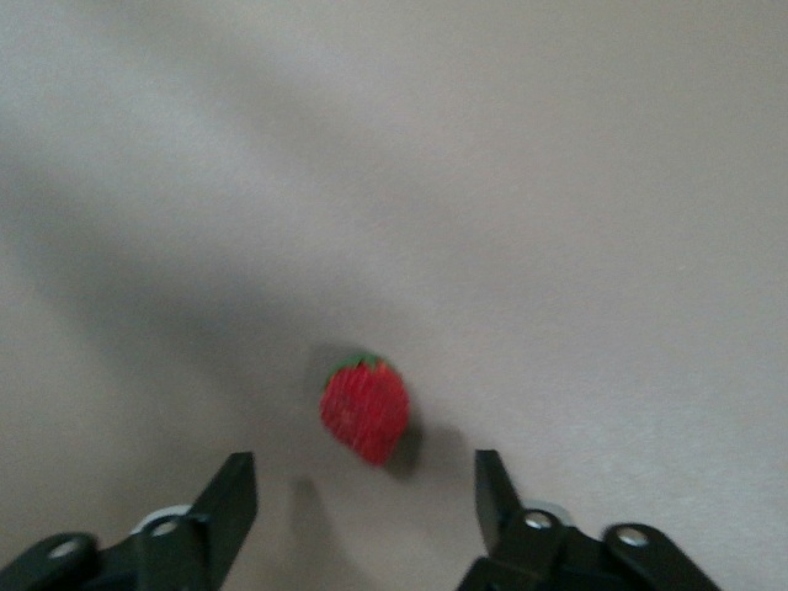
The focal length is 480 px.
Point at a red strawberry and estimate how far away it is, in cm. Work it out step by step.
Location: (365, 397)
Edge pixels: (330, 376), (403, 432)
Apparent size = √((403 - 330)² + (432 - 376)²) = 92 px
Physical size ≈ 3.3 cm
Distance = focal length × physical size / apparent size = 480 × 3.3 / 92 = 17.2 cm
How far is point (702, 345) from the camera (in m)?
0.172
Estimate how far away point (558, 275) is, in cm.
18.2
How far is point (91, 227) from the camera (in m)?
0.207
